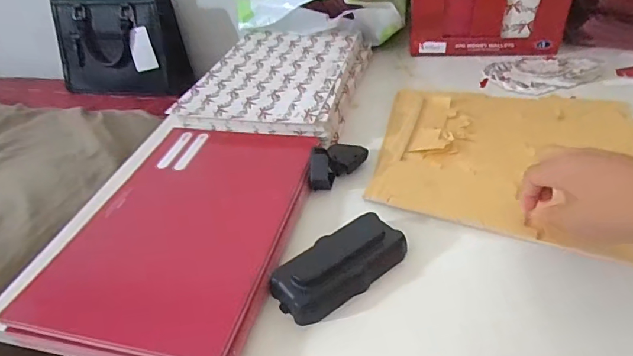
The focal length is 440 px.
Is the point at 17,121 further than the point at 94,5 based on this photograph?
No

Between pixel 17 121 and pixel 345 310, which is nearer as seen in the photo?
pixel 345 310

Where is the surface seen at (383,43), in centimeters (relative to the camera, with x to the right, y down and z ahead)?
(10.1, -20.5, 66.8)

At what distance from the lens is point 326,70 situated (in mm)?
553

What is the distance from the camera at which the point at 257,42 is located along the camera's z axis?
0.65 m

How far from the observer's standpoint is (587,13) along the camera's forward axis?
0.60 m

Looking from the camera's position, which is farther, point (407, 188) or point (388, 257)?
point (407, 188)

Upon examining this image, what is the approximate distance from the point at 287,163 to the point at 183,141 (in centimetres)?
12.2

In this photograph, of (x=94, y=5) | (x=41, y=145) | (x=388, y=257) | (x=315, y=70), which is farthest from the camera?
(x=94, y=5)

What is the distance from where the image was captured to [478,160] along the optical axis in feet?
1.41

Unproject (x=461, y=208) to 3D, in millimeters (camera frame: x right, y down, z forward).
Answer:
(126, 26, 382)

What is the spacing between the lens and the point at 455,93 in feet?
1.73

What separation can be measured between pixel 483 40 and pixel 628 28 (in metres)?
0.19

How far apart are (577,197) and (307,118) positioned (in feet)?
0.86

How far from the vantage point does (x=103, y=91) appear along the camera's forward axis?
963mm

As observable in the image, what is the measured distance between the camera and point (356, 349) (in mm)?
298

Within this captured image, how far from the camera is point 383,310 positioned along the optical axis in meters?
0.32

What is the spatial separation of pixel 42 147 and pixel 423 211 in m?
0.65

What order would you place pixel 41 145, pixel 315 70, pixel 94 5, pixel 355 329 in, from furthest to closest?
pixel 94 5 > pixel 41 145 > pixel 315 70 > pixel 355 329

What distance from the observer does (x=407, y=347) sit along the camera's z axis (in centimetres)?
29.8

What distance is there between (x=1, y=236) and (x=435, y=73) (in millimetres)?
607

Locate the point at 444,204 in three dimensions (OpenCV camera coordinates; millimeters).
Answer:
(113, 23, 387)

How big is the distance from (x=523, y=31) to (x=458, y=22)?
8.9cm
